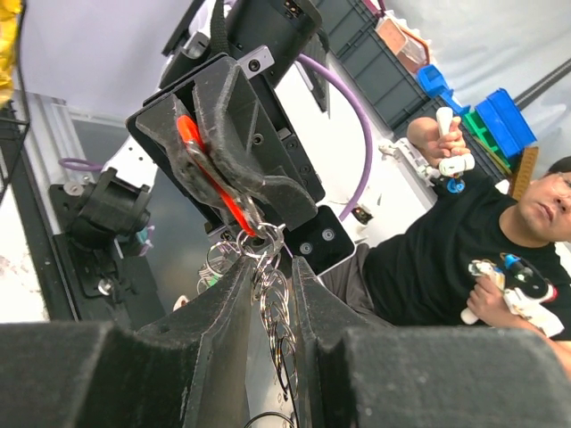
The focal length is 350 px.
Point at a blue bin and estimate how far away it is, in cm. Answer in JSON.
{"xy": [500, 115], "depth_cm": 183.9}
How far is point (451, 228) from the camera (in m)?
0.926
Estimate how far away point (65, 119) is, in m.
0.646
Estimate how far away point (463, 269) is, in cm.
89.3
